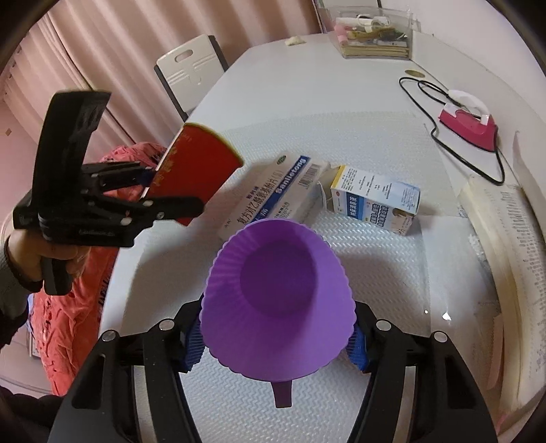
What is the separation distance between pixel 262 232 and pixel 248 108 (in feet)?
1.056

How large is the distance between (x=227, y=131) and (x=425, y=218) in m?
0.301

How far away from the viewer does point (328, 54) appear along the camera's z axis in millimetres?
416

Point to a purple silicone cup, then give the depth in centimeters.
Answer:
(276,307), 11.4 centimeters

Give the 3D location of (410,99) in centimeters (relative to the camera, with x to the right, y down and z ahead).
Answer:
(22.4, -21.4, 23.6)

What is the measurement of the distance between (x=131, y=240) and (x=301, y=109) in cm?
28.9

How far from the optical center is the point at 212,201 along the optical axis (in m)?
0.236

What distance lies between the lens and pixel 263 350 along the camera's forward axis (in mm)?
88

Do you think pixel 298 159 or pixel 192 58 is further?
pixel 192 58

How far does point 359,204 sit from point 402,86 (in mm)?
311

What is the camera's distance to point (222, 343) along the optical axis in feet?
0.270

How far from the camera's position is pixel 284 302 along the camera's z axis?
113 millimetres

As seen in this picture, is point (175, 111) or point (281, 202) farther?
point (175, 111)

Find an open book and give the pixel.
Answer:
[505,245]

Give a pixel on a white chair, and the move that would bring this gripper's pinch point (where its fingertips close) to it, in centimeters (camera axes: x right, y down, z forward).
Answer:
[191, 72], offset (-41.2, -85.1, 66.3)

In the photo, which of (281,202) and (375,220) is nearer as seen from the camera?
(375,220)

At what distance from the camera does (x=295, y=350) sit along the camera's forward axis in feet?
0.277

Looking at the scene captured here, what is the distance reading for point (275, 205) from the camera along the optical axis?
0.591ft

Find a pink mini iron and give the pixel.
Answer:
[471,123]

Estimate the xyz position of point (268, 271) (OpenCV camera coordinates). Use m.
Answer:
(-0.002, 0.022, 0.114)

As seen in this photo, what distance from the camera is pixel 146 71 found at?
89.0cm
